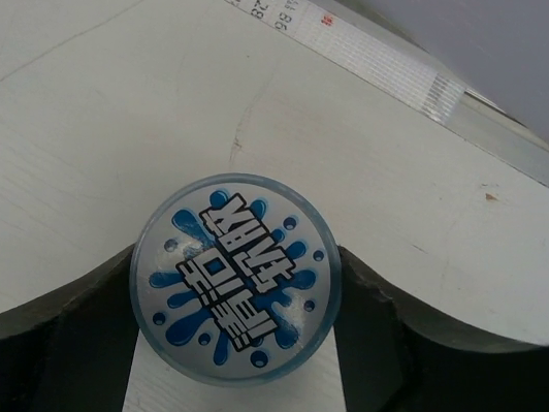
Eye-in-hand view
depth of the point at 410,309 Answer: 90 mm.
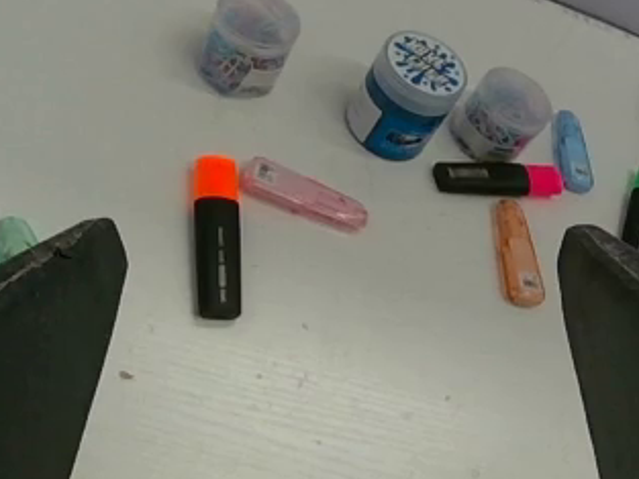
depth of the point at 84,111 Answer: 505 mm.
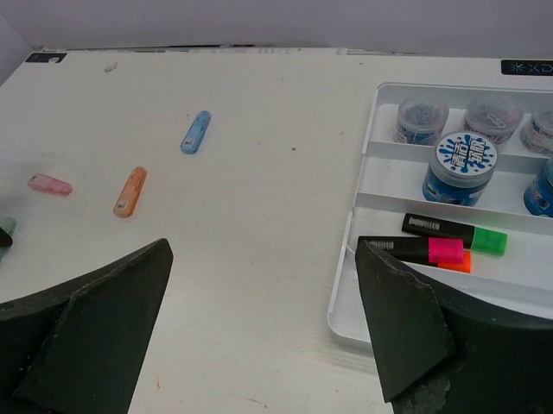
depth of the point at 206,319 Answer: 391 mm.
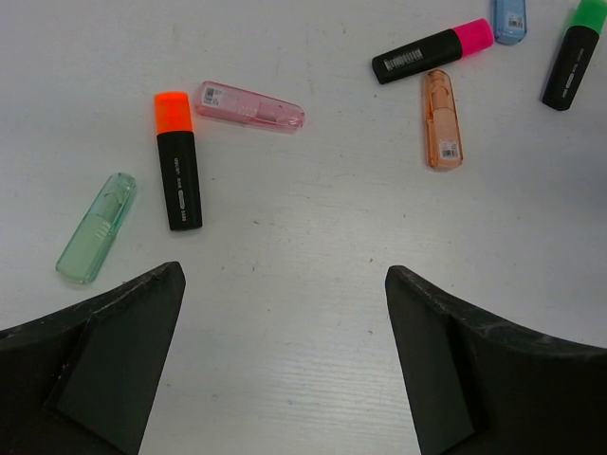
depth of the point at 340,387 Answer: 278 mm.
